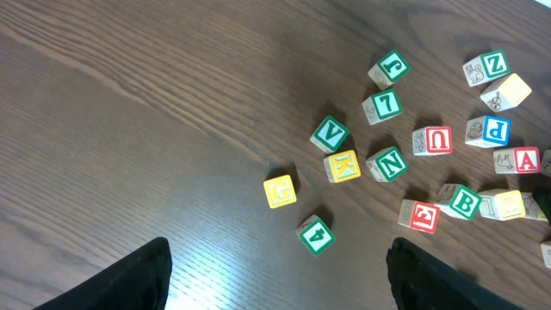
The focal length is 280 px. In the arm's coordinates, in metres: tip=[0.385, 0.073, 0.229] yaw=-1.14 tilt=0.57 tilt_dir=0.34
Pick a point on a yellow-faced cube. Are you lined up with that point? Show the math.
Yellow-faced cube: at (278, 188)
Going straight down, the gripper lands at: (264, 205)
Gap right in the image ~ 0.014 m
Gap up in the image ~ 0.021 m
Image right, in the arm's axes = (cos(yaw), sin(yaw)) = (cos(-1.14), sin(-1.14)) = (0.418, -0.909)
Image up, in the arm's axes = (-sin(yaw), cos(yaw)) = (0.909, 0.418)
Move = gap right * image right + gap up * image up = 0.014 * (0.418, -0.909) + 0.021 * (0.909, 0.418) = (0.025, -0.004) m
Goal = tip + move = (0.385, 0.073) + (0.025, -0.004) = (0.410, 0.069) m
Distance to move = sqrt(0.025**2 + (-0.004)**2) = 0.025 m
Lined up (within 0.02 m)? 0.025 >= 0.02, so no
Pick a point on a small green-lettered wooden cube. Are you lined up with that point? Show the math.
Small green-lettered wooden cube: at (316, 236)
Going straight down, the gripper lands at: (264, 205)
Gap right in the image ~ 0.056 m
Gap up in the image ~ -0.030 m
Image right, in the arm's axes = (cos(yaw), sin(yaw)) = (cos(-1.14), sin(-1.14)) = (0.418, -0.909)
Image up, in the arm's axes = (-sin(yaw), cos(yaw)) = (0.909, 0.418)
Move = gap right * image right + gap up * image up = 0.056 * (0.418, -0.909) + (-0.030) * (0.909, 0.418) = (-0.004, -0.063) m
Goal = tip + move = (0.385, 0.073) + (-0.004, -0.063) = (0.381, 0.010) m
Distance to move = sqrt((-0.004)**2 + (-0.063)**2) = 0.063 m
Lined up (within 0.02 m)? 0.063 >= 0.02, so no
